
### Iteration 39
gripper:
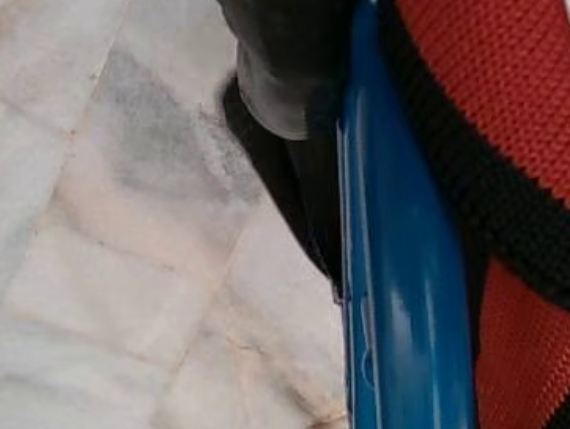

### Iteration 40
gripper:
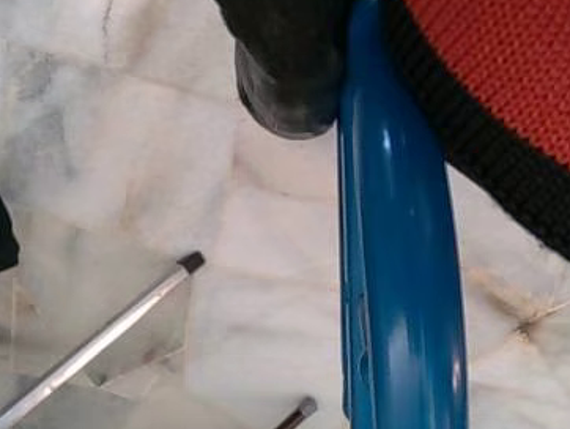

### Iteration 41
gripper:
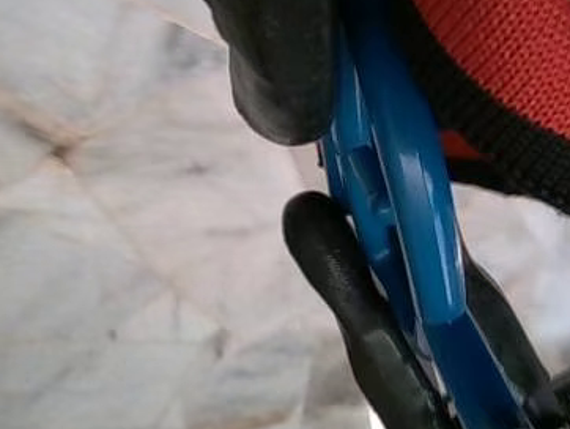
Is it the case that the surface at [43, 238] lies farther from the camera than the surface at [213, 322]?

No.

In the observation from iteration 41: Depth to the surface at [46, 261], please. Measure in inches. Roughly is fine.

Approximately 42 inches.

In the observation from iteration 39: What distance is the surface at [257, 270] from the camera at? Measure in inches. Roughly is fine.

Close to 34 inches.

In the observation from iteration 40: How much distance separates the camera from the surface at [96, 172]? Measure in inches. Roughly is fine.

The camera is 39 inches from the surface at [96, 172].

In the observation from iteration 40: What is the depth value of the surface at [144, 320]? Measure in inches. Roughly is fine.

The depth is 43 inches.

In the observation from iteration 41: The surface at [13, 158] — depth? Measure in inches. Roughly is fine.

Roughly 37 inches.

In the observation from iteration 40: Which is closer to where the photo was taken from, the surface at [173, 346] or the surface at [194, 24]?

The surface at [194, 24] is closer to the camera.

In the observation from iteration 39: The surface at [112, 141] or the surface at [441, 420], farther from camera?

It would be the surface at [112, 141].

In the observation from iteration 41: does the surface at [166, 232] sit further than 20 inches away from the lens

Yes.

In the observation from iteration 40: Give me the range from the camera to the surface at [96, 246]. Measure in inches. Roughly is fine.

It's roughly 41 inches from the lens.

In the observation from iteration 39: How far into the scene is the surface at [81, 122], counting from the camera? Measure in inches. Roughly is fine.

Looks like 32 inches.

